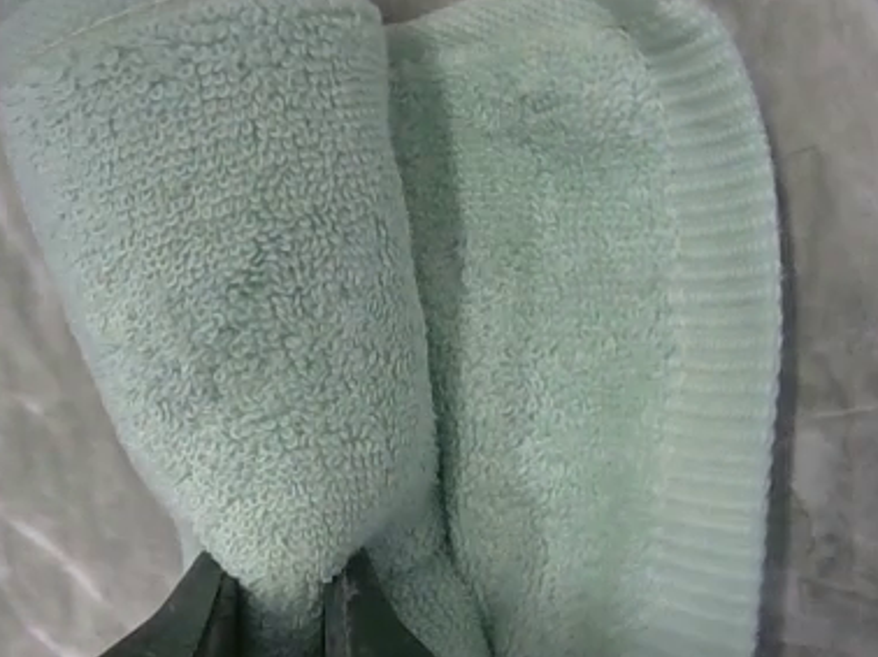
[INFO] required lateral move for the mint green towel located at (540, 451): Right
